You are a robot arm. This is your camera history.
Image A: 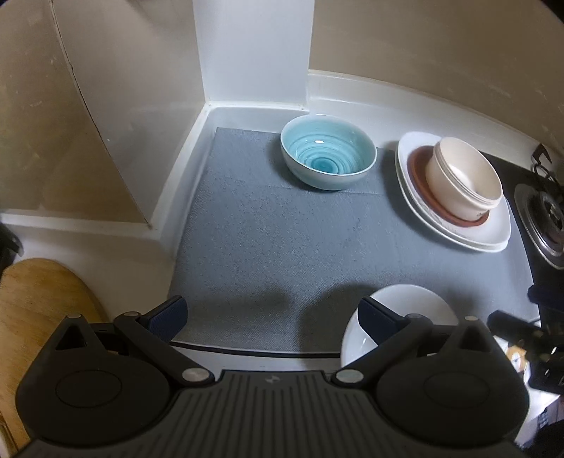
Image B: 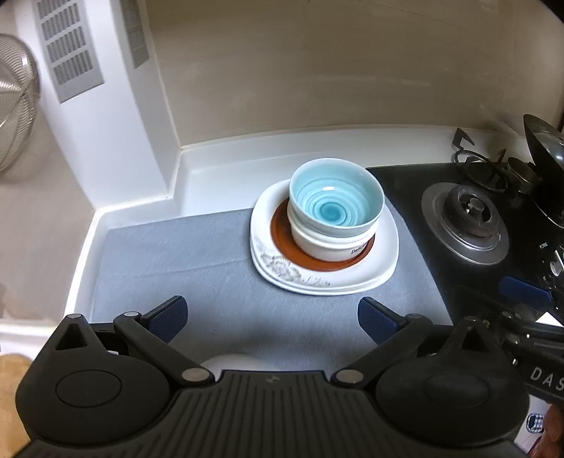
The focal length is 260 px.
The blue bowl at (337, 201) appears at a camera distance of 0.36m.
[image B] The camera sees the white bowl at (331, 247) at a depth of 0.30m.
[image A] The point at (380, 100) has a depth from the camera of 0.44m.
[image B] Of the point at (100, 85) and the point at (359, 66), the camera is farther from the point at (359, 66).
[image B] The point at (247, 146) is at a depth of 0.50m.
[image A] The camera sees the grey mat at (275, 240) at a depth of 0.28m.
